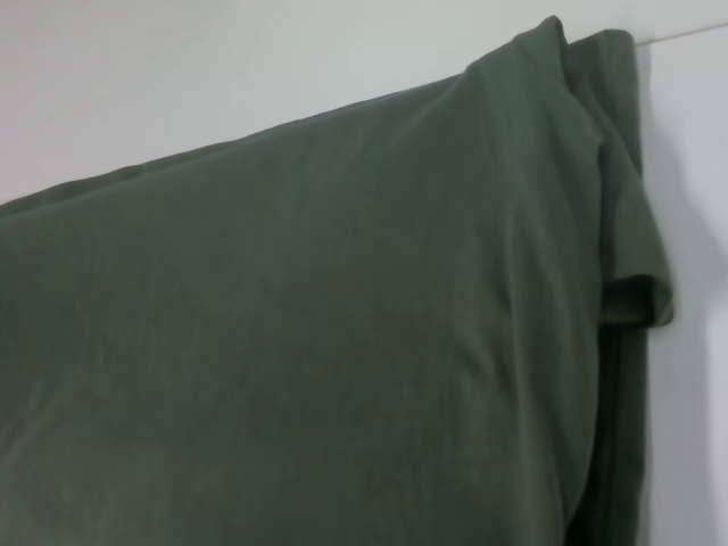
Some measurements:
How far off is pixel (21,498) from whoever took this picture, in cm? Answer in a sentence. Answer: The camera is 32.4 centimeters from pixel (21,498).
How far off is pixel (68,457) from whoever took this picture, in cm? Answer in a sentence. Answer: The camera is 32.2 centimeters from pixel (68,457).
How far off is pixel (586,271) from whoever took this picture, in cm? Answer in a sentence. Answer: The camera is 24.4 centimeters from pixel (586,271).
How far off is pixel (282,237) from whoever took this picture, in cm? Answer in a sentence. Answer: The camera is 32.8 centimeters from pixel (282,237).
How far off is pixel (271,288) from whoever took this picture, in cm? Answer in a sentence. Answer: The camera is 31.5 centimeters from pixel (271,288).
How far off is pixel (461,438) from whoever took this picture, in cm? Answer in a sentence. Answer: The camera is 23.7 centimeters from pixel (461,438).
Quick one: depth of pixel (367,113), in cm? Answer in a sentence. Answer: The depth is 34.4 centimeters.
